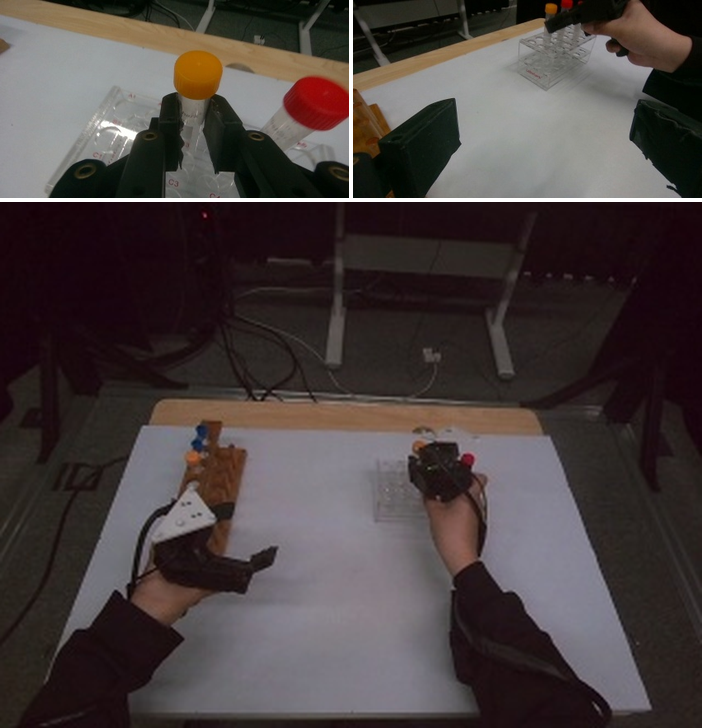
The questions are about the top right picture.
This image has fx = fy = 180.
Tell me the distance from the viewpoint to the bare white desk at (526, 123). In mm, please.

277 mm from the camera.

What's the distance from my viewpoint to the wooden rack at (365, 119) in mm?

Estimated at 171 mm.

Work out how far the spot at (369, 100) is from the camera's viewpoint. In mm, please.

286 mm, roughly.

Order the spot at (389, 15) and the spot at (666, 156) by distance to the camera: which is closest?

Should be the spot at (666, 156).

